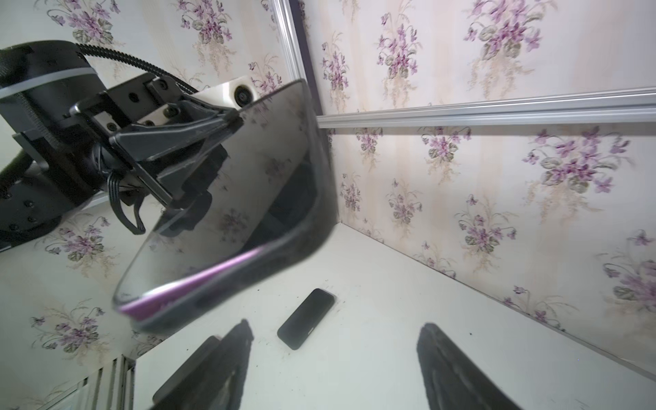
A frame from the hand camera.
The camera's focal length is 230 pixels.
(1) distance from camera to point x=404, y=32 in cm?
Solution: 50.8 centimetres
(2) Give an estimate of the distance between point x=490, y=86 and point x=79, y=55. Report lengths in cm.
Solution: 56.5 centimetres
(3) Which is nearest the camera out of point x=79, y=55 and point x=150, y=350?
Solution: point x=79, y=55
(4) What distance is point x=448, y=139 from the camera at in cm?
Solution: 51.9 centimetres
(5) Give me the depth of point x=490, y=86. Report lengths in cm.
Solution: 42.1 centimetres
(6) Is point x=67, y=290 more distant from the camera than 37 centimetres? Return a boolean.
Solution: true
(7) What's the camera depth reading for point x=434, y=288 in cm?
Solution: 57.1 centimetres
